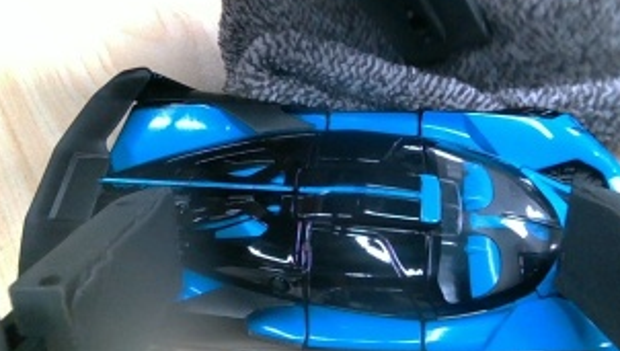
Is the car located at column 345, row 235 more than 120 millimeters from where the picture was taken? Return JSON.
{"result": false}
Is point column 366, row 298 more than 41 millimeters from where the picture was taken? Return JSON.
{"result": true}
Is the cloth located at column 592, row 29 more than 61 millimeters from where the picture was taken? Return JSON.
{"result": true}
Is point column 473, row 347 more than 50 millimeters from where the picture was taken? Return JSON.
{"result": true}
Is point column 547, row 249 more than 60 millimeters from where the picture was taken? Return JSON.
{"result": true}
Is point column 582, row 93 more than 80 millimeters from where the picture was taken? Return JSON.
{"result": true}
